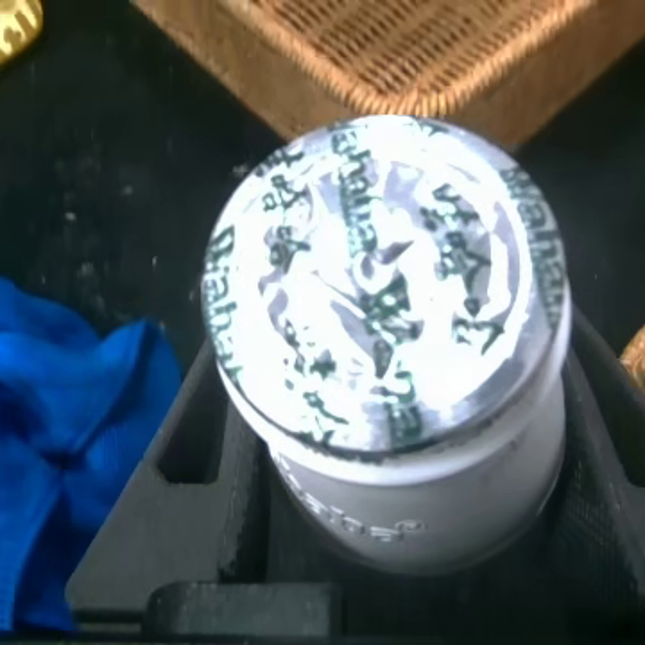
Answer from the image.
Query: How broad is the foil cap (inches)? Tell me briefly.
Result: Side to side, the width of the foil cap is about 1.6 inches.
Query: Tell me the distance from the viewpoint to the foil cap. I need it in inches. Tell me briefly.
Result: Seen from the camera, the foil cap lies at a depth of 2.5 inches.
